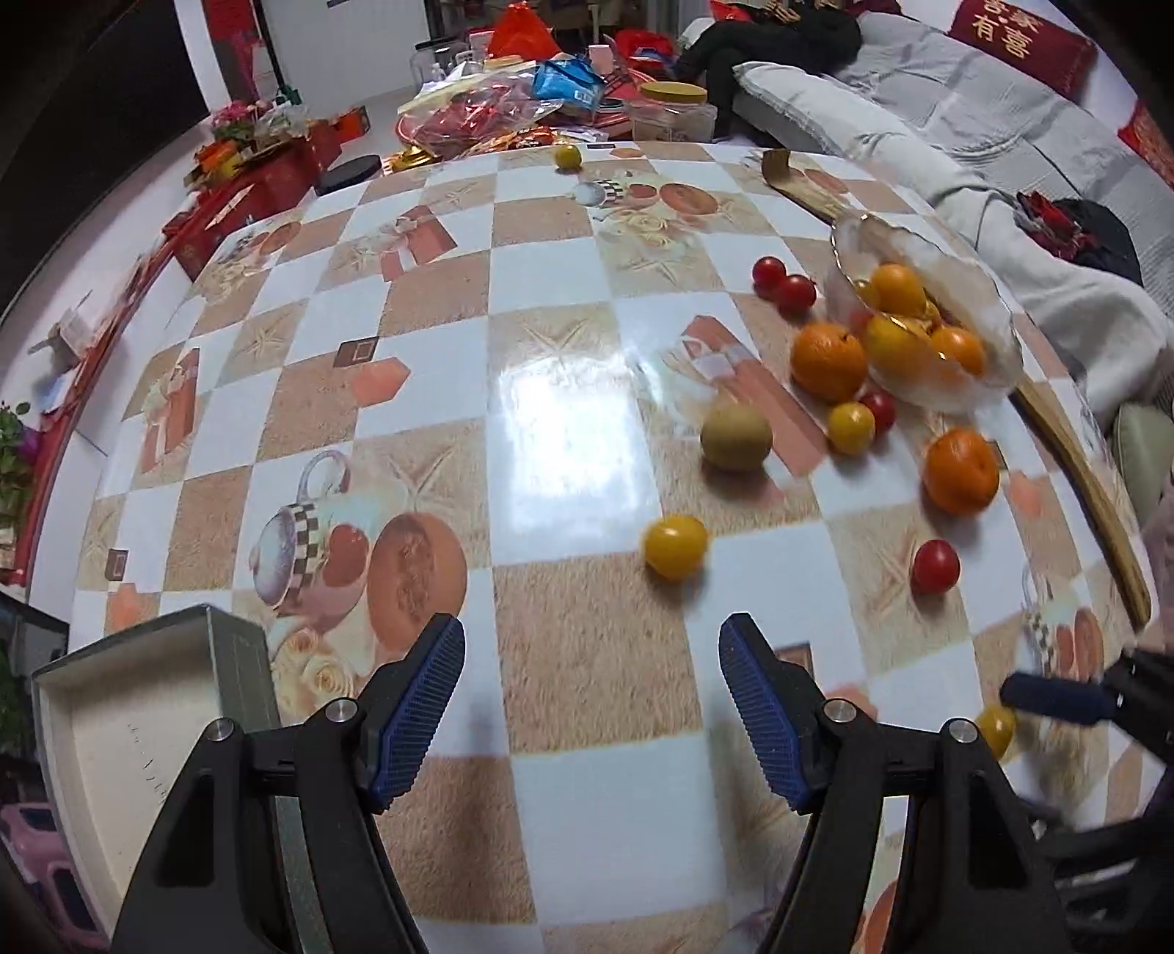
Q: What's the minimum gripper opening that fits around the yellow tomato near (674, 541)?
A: About 0.8 inches, judging by the image.
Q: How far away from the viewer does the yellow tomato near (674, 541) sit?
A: Roughly 5.6 inches.
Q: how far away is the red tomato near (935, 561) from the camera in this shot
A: About 5.3 inches.
